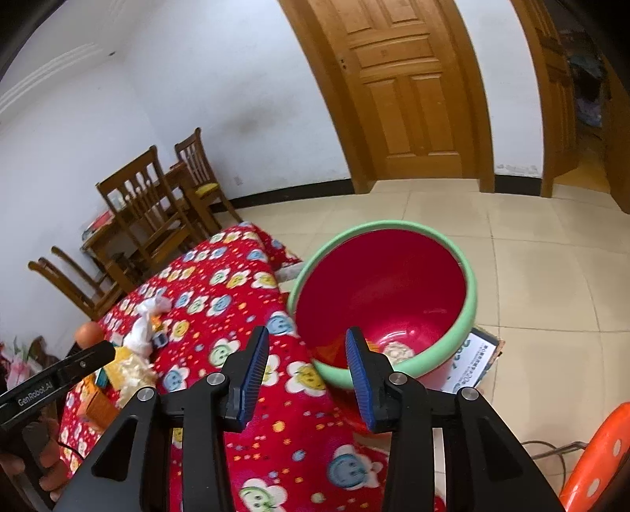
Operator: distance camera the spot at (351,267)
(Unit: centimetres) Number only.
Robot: 39.1
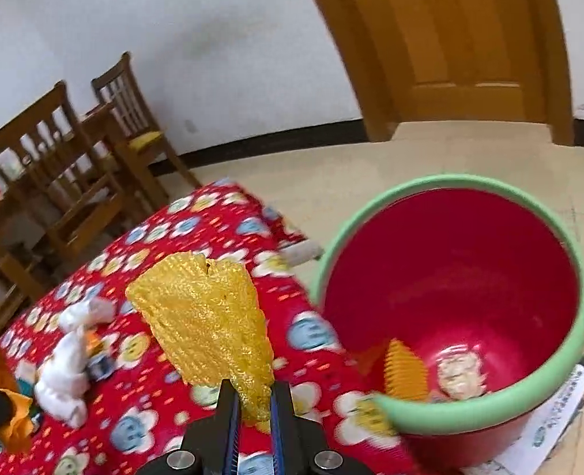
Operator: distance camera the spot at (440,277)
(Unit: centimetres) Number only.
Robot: 39.4
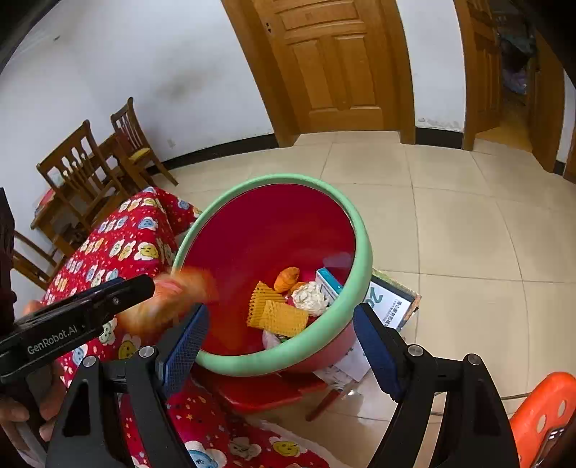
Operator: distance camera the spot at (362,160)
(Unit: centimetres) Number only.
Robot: 118.0
